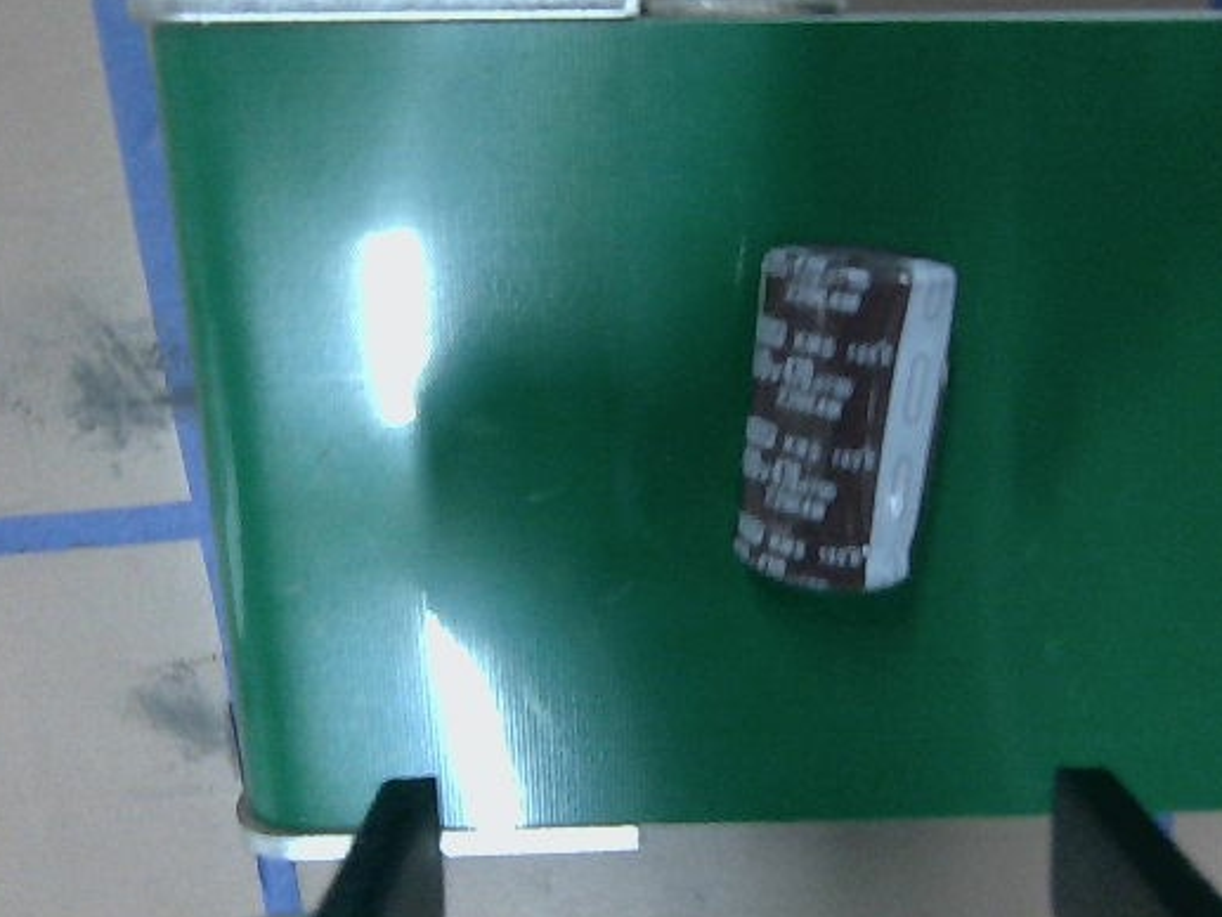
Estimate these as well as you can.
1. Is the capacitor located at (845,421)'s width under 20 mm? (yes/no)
no
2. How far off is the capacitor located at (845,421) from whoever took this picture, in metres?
0.186 m
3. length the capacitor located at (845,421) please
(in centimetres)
6.1 cm
